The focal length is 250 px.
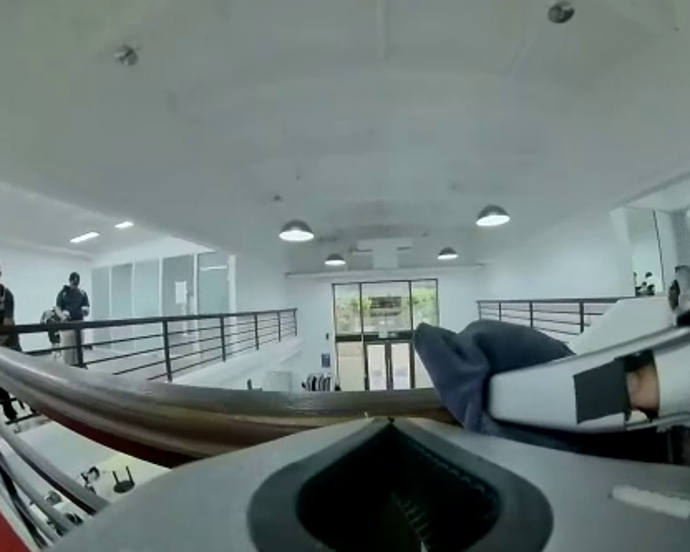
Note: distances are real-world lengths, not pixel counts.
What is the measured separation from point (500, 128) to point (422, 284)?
5.056m

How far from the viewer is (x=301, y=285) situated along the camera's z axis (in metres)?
7.509

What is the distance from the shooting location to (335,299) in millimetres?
7556

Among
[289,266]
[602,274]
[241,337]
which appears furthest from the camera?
[289,266]

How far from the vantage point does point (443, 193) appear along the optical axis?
4.541 m

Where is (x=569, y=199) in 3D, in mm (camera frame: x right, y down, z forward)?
(3201, -1211, 2730)

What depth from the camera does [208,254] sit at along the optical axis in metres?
4.908

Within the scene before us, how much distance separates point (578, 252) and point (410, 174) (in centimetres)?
302.0

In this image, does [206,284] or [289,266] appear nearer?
[206,284]

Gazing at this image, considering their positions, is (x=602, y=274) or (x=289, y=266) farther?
(x=289, y=266)

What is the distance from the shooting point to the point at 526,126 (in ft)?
8.783

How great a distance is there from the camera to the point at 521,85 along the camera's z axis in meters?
2.104

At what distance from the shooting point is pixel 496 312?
558.3 centimetres

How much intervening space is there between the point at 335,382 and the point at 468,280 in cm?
504.6

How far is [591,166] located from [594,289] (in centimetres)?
171.4

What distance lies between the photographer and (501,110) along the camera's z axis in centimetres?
254.5

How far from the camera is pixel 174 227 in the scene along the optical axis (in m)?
3.104

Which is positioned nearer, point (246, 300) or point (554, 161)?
point (554, 161)

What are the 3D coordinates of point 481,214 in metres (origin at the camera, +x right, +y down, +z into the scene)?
(1.906, -0.910, 3.192)

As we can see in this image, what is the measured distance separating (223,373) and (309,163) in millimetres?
3486

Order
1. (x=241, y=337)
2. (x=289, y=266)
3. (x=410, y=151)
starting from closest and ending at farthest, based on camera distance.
(x=410, y=151), (x=241, y=337), (x=289, y=266)

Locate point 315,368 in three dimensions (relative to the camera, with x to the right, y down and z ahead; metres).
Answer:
(-0.910, 2.741, 7.178)

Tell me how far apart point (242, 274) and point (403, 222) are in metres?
3.796
